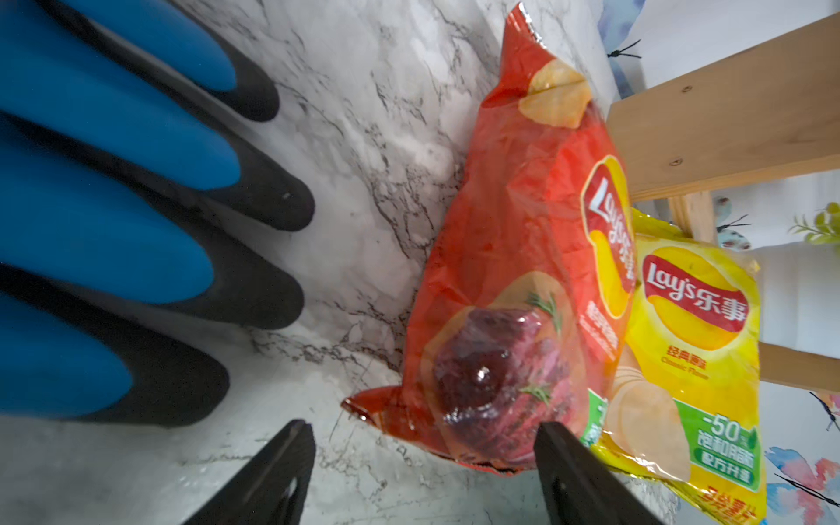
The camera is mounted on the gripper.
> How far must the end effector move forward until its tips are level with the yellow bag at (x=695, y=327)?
9.4 centimeters
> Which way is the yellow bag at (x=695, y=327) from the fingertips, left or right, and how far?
right: 18.0 centimeters
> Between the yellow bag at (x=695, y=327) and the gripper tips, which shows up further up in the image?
the yellow bag at (x=695, y=327)
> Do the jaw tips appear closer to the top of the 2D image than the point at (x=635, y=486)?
yes
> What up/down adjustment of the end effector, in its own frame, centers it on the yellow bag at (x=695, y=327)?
down: 3.3 centimeters
